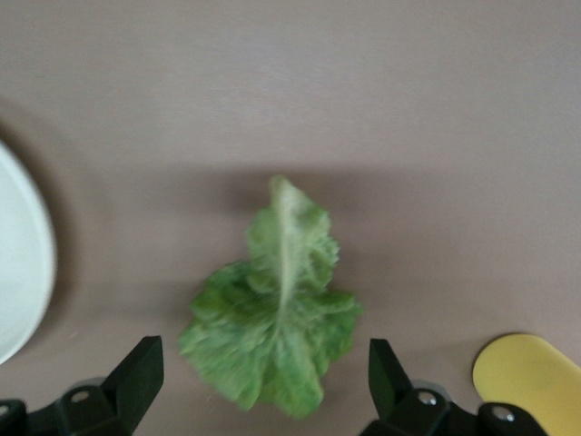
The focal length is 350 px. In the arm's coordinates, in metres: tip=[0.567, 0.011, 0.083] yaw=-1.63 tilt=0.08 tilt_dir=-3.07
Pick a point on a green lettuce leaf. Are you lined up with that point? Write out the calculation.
Green lettuce leaf: pixel (278, 308)
Going straight down, the gripper lands at: (274, 286)
Error right in the image ~ 0.003 m
Error up in the image ~ -0.016 m
Image right, in the arm's axes = (cos(yaw), sin(yaw)) = (cos(-1.63), sin(-1.63)) = (-0.059, -0.998)
Image up, in the arm's axes = (-sin(yaw), cos(yaw)) = (0.998, -0.059)
Move = error right * image right + error up * image up = 0.003 * (-0.059, -0.998) + (-0.016) * (0.998, -0.059) = (-0.016, -0.002) m
New position = tip + move = (0.567, 0.011) + (-0.016, -0.002) = (0.551, 0.009) m
Length of the move = sqrt((-0.016)**2 + (-0.002)**2) = 0.016 m
Lined up (within 0.02 m)? 0.016 < 0.02, so yes
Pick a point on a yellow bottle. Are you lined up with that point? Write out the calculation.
Yellow bottle: pixel (530, 372)
Going straight down, the gripper lands at: (274, 286)
Error right in the image ~ 0.168 m
Error up in the image ~ -0.055 m
Image right, in the arm's axes = (cos(yaw), sin(yaw)) = (cos(-1.63), sin(-1.63)) = (-0.059, -0.998)
Image up, in the arm's axes = (-sin(yaw), cos(yaw)) = (0.998, -0.059)
Move = error right * image right + error up * image up = 0.168 * (-0.059, -0.998) + (-0.055) * (0.998, -0.059) = (-0.065, -0.164) m
New position = tip + move = (0.567, 0.011) + (-0.065, -0.164) = (0.502, -0.153) m
Length of the move = sqrt((-0.065)**2 + (-0.164)**2) = 0.176 m
Lined up (within 0.02 m)? 0.176 >= 0.02, so no
